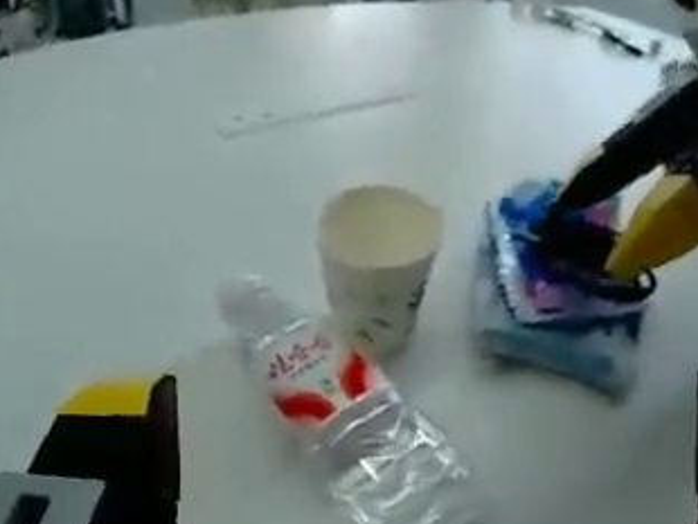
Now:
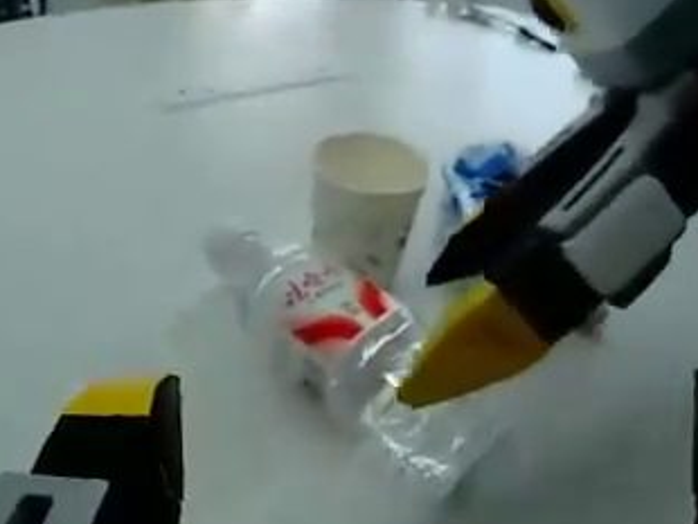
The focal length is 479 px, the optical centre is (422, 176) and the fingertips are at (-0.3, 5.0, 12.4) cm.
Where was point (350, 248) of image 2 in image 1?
[357, 312]
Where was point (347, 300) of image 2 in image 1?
[328, 377]
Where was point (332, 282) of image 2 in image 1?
[317, 356]
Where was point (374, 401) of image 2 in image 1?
[346, 475]
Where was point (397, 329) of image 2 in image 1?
[370, 413]
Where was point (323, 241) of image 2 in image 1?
[334, 304]
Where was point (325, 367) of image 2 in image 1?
[302, 439]
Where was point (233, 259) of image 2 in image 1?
[245, 312]
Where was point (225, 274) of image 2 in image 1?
[236, 326]
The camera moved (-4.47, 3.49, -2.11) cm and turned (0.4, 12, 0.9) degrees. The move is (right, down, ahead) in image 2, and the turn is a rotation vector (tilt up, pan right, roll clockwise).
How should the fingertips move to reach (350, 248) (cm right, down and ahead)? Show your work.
Match in image 1: (357, 312)
Lens distortion: small
With the camera's turn undone = (357, 312) rotated by (-0.4, -12, -0.9) degrees = (252, 325)
Shift in x = 252 − 350 = -98 px
Pixels from centre = 252 − 422 = -170 px
Depth = (focal length × move right − pixels from centre × move ahead) ÷ shift = (479 × (-4.47) − (-170) × (-2.11)) ÷ (-98) = (-2141.13 − 358.7) ÷ (-98) = -2499.83 ÷ (-98) = 25.5 cm
Right of the camera = (x − centre x) × depth ÷ focal length = (350 − 422) × 25.5 ÷ 479 = -3.8 cm
Down from the camera = (y − centre y) × depth ÷ focal length = (248 − 176) × 25.5 ÷ 479 = 3.8 cm
From the fingertips = (right, down, depth) − fingertips = (-3.8, 3.8, 25.5) − (-0.3, 5.0, 12.4) = (-3.5, -1.2, 13.1) cm
Is that point where the fingertips would close? no
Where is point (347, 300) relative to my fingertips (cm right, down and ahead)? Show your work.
Match in image 1: (328, 377)
Lens distortion: large, but it has little effect on this depth
With the camera's turn undone = (328, 377) rotated by (-0.4, -12, -0.9) degrees = (221, 397)
Shift in x = 221 − 347 = -126 px
Pixels from centre = 221 − 422 = -201 px
Depth = (focal length × move right − pixels from centre × move ahead) ÷ shift = (479 × (-4.47) − (-201) × (-2.11)) ÷ (-126) = (-2141.13 − 424.11) ÷ (-126) = -2565.24 ÷ (-126) = 20.4 cm
Right of the camera ≈ -3.3 cm
Down from the camera ≈ 5.4 cm
From the fingertips = (right, down, depth) − fingertips = (-3.3, 5.4, 20.4) − (-0.3, 5.0, 12.4) = (-3.0, 0.4, 8.0) cm
Is that point where the fingertips would close? no
